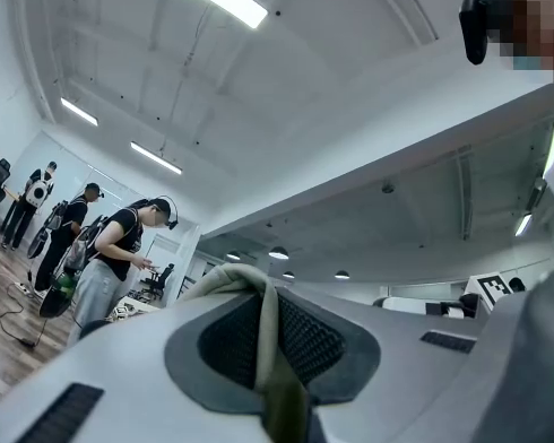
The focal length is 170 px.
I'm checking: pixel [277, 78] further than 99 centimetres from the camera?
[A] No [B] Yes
[B] Yes
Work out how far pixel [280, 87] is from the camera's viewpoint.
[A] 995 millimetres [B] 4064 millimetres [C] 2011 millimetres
[C] 2011 millimetres
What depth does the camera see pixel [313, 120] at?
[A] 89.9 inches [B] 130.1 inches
[A] 89.9 inches
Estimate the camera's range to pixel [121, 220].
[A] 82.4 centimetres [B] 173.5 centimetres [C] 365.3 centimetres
[A] 82.4 centimetres
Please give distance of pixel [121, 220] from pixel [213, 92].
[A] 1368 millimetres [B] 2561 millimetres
[B] 2561 millimetres
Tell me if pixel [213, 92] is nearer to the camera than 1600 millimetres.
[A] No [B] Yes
[A] No
